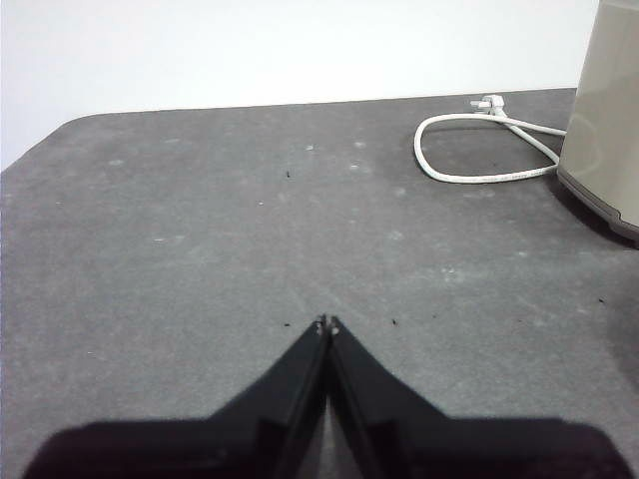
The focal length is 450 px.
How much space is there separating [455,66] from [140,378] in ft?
2.251

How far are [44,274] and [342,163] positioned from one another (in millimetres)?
325

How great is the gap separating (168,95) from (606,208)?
0.640 metres

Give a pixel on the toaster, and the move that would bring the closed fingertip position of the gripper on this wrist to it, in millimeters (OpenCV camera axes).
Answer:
(609, 130), offset (223, -114, 227)

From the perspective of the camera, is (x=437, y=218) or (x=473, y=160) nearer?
(x=437, y=218)

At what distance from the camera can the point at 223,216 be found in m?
0.440

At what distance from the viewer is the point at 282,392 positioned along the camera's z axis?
87 millimetres

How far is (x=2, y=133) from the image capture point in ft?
2.439

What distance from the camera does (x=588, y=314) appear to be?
0.307 metres

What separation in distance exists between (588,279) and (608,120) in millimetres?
130

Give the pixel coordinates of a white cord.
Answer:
[479, 150]

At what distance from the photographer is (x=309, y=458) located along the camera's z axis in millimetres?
98

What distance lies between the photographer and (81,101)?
0.730 m

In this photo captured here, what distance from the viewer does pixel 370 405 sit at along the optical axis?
0.271 ft

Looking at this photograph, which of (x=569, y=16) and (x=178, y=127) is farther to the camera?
(x=569, y=16)

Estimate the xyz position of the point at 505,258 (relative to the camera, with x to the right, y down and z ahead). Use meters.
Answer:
(0.143, 0.015, 0.364)

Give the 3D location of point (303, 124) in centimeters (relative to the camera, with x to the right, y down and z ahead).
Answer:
(-3.5, -17.0, 66.5)

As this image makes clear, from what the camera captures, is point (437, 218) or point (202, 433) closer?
point (202, 433)

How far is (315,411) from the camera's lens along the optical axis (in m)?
0.103
